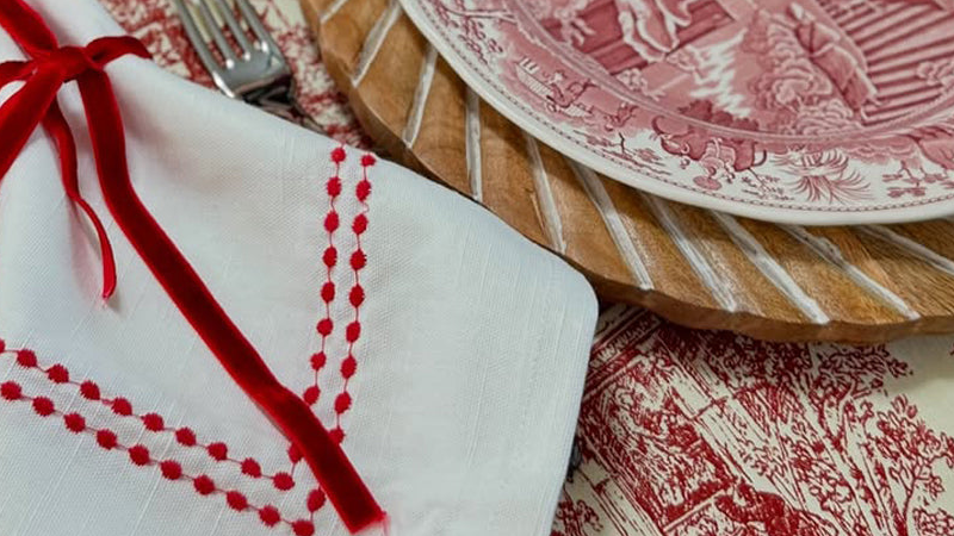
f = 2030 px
- how far away is the red velvet ribbon at <134, 220> from the silver fork at <231, 36>
- Approx. 3.9 inches
- Where along the depth axis is the spot at pixel <759, 480>, counting from the camera?
- Approx. 24.3 inches
- depth from camera for the red velvet ribbon
- Approx. 24.1 inches
- Estimate, in the real 3D scene, the distance from the ribbon tail at <215, 319> to the spot at pixel <754, 206>.
- Approx. 6.7 inches
- Camera-to-silver fork range?
- Approx. 27.1 inches
- How far from the camera would you say the ribbon tail at <215, 319> is?
- Approx. 23.6 inches
